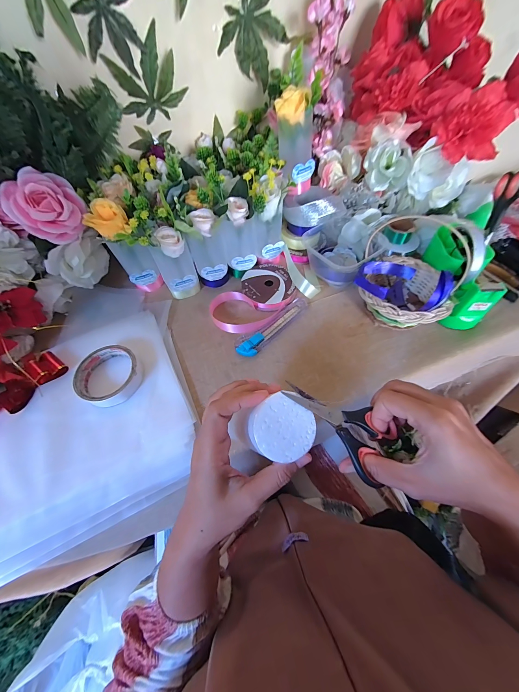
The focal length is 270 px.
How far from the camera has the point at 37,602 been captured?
22.72 inches

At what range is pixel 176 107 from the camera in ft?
1.453

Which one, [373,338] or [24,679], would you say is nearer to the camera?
[373,338]

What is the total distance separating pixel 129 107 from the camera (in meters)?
0.427

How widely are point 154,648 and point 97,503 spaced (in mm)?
148

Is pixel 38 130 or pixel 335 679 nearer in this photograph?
pixel 335 679

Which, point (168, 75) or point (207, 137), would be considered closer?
point (168, 75)

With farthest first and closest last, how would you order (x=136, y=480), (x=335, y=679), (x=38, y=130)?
(x=38, y=130), (x=136, y=480), (x=335, y=679)

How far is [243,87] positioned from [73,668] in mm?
1164

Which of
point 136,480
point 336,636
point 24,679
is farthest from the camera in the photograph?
point 24,679

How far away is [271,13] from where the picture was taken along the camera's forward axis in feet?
1.314

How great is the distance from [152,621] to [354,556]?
0.211 metres

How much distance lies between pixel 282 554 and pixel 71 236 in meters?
0.530

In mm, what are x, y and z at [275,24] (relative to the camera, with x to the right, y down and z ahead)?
(24, -486, 405)

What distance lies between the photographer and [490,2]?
516 mm

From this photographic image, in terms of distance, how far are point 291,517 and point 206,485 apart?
211mm

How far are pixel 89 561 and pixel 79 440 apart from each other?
0.341 metres

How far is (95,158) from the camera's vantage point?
1.319ft

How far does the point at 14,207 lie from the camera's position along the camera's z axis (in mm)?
366

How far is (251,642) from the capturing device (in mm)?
220

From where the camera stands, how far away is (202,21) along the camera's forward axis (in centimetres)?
38.3

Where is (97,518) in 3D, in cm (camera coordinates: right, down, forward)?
(-18.6, 19.8, 30.7)

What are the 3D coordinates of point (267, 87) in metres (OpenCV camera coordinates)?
(0.014, -0.426, 0.443)
